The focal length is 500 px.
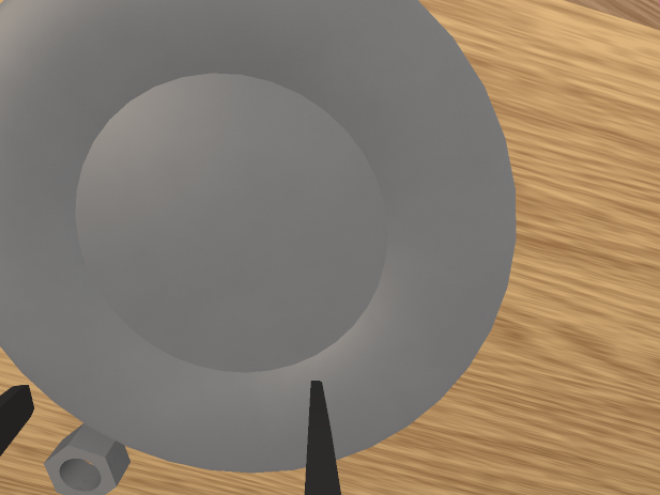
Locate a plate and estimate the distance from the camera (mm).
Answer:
(241, 215), 213 mm

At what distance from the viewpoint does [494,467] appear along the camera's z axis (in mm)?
256

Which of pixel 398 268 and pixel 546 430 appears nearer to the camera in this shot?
pixel 398 268

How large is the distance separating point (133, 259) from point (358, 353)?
109mm

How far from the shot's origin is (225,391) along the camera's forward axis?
0.786 ft

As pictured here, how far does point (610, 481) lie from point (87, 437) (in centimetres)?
26.4

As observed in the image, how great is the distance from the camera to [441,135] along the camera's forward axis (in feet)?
0.62

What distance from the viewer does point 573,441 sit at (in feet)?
0.81

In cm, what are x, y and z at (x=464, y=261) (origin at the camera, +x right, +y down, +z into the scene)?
(5.5, 0.6, 20.6)

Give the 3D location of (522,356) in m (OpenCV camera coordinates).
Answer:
(0.089, 0.051, 0.234)

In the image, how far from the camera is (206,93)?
196 millimetres

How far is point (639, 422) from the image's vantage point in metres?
0.24

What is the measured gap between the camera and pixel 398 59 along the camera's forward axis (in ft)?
0.59

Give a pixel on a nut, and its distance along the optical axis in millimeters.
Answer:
(83, 473), 262 millimeters

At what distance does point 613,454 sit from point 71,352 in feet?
0.87

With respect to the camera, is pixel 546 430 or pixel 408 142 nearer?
pixel 408 142

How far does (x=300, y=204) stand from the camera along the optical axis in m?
0.21

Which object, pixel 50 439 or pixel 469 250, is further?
pixel 50 439

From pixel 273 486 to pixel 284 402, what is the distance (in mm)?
62
